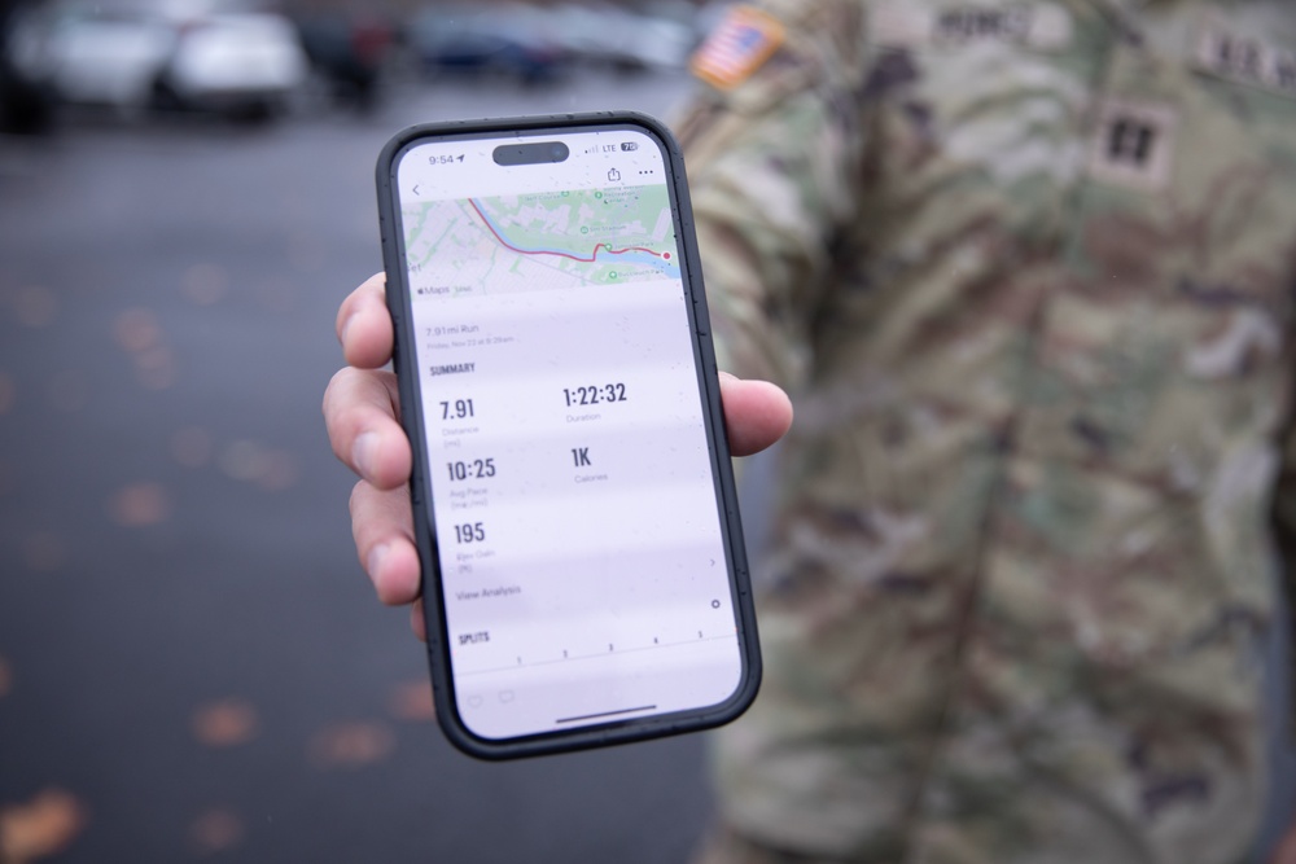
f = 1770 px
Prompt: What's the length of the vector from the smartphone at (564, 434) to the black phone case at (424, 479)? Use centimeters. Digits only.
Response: 3.8

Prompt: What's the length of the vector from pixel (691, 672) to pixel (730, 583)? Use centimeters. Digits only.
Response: 2.5

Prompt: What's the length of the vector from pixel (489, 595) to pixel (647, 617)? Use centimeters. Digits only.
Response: 4.1

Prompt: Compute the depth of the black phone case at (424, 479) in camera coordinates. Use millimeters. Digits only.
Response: 450

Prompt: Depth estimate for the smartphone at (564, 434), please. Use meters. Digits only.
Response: 0.457

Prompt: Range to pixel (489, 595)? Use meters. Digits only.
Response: 0.451

